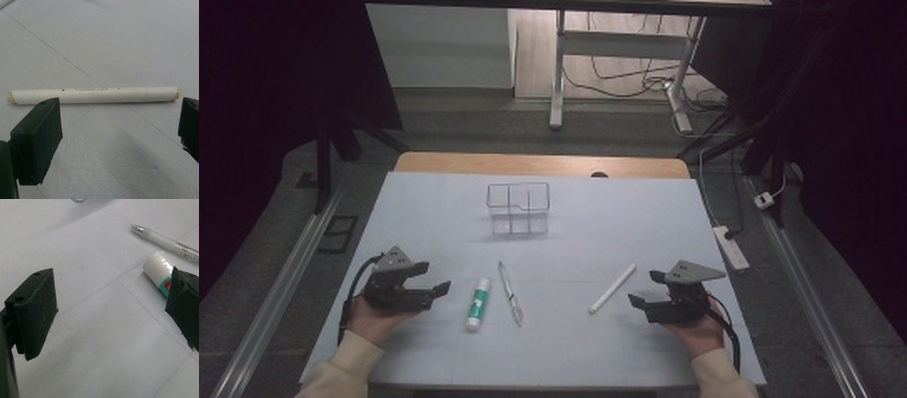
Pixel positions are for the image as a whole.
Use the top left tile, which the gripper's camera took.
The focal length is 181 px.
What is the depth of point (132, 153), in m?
0.135
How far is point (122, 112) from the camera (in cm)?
15.6
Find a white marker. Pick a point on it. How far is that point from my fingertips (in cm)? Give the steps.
Where the fingertips would meet: pixel (118, 113), depth: about 11.2 cm
White marker: pixel (94, 95), depth: about 15.4 cm
Ahead = object depth - fingertip depth = 15.4 - 11.2 = 4.2 cm
Right of the fingertips: about -1.7 cm
Down from the fingertips: about -1.2 cm
Distance = sqrt(ahead^2 + right^2 + down^2) = sqrt(4.2^2 + (-1.7)^2 + (-1.2)^2) = 4.7 cm
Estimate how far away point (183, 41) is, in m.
0.212
